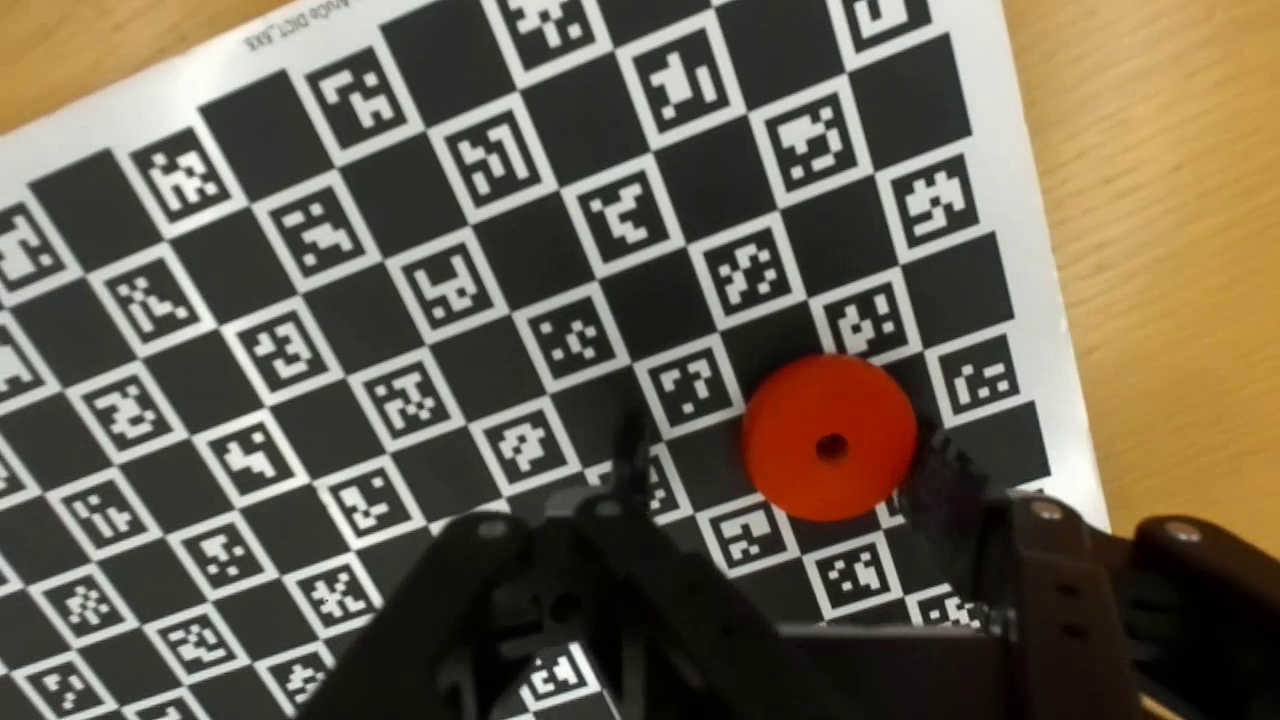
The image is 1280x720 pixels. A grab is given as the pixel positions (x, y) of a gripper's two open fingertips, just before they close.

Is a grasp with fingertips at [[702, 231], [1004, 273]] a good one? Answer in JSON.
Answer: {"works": false, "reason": "misses"}

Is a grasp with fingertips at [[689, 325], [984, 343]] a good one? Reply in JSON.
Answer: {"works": false, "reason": "slips"}

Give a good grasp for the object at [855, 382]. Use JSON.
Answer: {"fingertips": [[702, 486], [945, 364]]}

